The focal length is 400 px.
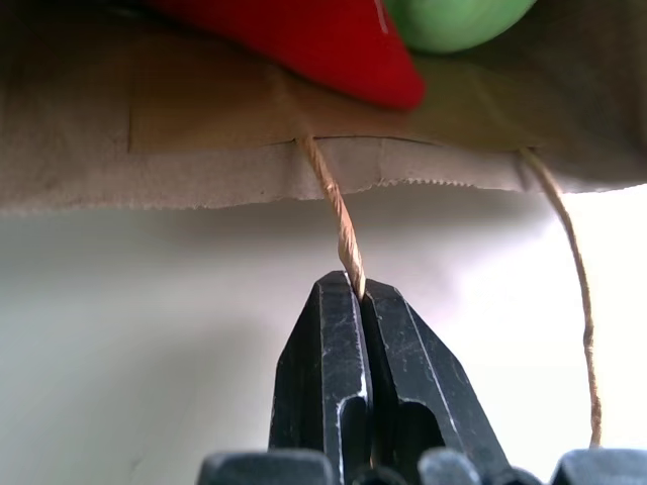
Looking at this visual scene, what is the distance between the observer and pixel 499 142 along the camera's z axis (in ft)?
0.416

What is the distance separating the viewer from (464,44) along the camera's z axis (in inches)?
5.56

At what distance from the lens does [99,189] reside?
0.087 meters

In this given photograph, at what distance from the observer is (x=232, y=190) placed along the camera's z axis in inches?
3.94

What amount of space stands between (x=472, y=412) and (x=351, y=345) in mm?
21

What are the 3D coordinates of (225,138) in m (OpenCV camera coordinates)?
(-0.023, -0.025, 0.098)

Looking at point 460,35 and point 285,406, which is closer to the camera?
point 285,406

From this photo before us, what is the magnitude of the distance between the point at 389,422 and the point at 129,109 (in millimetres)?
88

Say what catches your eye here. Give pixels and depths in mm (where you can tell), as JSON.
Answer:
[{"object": "red chili pepper", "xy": [334, 39]}, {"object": "light-green creature", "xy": [455, 15], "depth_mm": 136}]

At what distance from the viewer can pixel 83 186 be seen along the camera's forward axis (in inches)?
3.37

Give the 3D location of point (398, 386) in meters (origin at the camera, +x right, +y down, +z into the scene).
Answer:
(0.012, 0.022, 0.061)

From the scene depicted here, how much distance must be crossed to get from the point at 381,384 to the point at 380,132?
0.073 metres

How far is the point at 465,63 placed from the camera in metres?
0.142

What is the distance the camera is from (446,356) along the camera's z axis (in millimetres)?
66

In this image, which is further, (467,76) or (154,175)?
(467,76)

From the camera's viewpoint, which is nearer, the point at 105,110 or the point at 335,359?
the point at 335,359

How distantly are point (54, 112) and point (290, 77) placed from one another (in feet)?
0.192

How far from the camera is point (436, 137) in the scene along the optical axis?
0.390 feet
